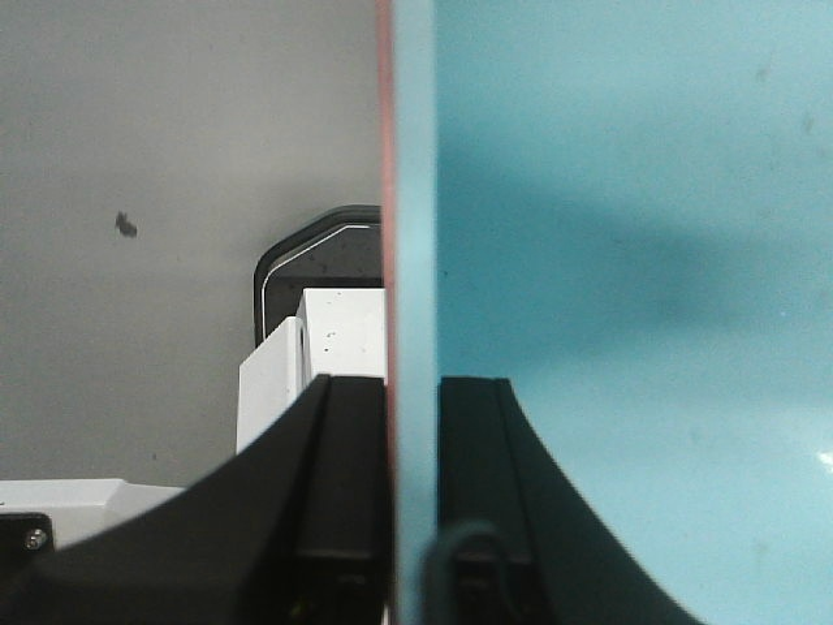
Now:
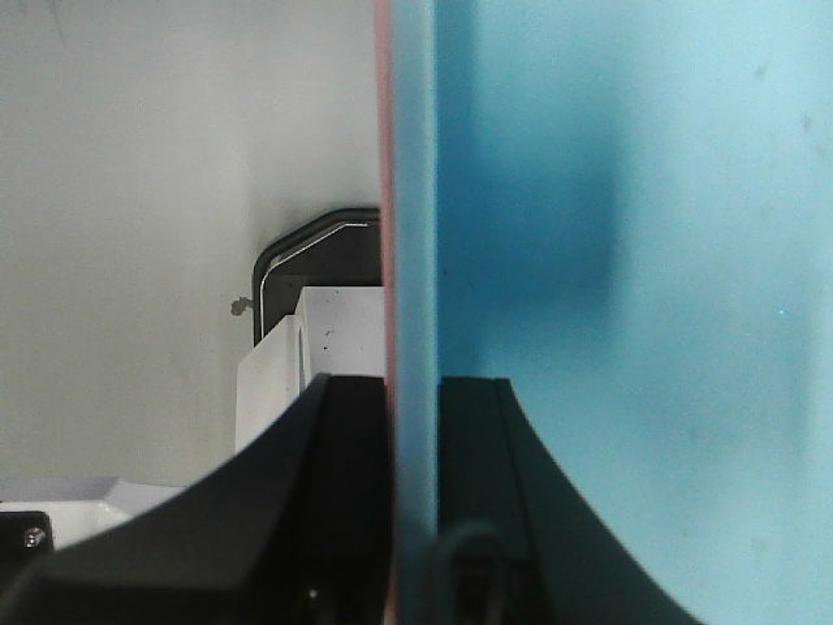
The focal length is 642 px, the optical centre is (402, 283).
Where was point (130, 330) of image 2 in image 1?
[131, 332]
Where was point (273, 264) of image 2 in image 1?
[275, 266]
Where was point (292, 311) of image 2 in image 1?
[293, 313]
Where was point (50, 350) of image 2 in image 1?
[51, 352]
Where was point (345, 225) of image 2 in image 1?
[346, 227]
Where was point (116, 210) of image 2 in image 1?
[117, 212]
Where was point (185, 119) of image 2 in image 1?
[186, 120]
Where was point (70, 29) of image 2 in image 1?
[72, 31]
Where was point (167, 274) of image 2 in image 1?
[168, 276]
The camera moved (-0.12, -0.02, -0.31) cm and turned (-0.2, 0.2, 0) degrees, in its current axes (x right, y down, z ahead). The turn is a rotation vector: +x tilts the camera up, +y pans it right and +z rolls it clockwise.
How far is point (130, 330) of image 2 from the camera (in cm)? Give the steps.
In image 1: (131, 332)
Lens distortion: small
With the camera's turn undone = (131, 332) rotated by (0.2, -0.2, 0) degrees = (128, 330)
Shift in x = 128 − 130 = -2 px, too small to triangulate
Depth by eye ≈ 102.1 cm
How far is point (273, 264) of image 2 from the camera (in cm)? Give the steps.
In image 1: (275, 266)
Lens distortion: small
With the camera's turn undone = (275, 266) rotated by (0.2, -0.2, 0) degrees = (273, 264)
Shift in x = 273 − 273 = 0 px, too small to triangulate
Depth by eye ≈ 86.1 cm
